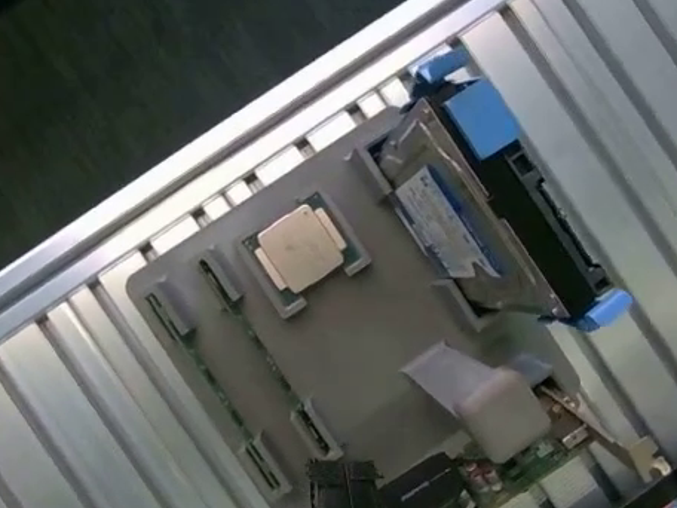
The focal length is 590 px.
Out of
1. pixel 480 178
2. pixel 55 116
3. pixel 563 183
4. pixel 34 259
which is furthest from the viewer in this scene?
pixel 55 116

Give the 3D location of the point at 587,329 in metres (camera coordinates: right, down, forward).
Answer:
(0.094, 0.028, 0.223)

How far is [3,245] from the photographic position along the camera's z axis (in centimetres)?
116.0

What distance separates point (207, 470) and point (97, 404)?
82mm

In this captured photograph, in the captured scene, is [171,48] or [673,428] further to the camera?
[171,48]

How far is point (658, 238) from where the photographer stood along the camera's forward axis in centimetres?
39.1

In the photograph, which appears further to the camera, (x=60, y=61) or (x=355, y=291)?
(x=60, y=61)

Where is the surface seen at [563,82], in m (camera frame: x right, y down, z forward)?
(0.147, -0.112, 0.389)

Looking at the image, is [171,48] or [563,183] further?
[171,48]

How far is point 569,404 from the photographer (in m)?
0.305

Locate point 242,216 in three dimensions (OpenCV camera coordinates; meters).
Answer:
(-0.060, -0.023, 0.363)

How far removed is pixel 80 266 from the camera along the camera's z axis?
364 mm

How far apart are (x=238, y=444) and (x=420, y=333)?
0.132 m

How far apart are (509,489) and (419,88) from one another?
19.9cm

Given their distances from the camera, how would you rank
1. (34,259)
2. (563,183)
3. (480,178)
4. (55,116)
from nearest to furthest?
1. (480,178)
2. (34,259)
3. (563,183)
4. (55,116)

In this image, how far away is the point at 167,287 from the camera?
0.350 m

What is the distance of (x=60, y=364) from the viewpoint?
14.28 inches

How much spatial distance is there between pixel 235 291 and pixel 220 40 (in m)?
1.014

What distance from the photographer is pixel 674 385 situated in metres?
0.386

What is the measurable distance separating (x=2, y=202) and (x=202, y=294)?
1.018 metres

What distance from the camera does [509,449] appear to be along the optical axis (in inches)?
9.04

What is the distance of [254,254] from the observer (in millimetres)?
350

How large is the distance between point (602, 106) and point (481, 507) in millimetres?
264
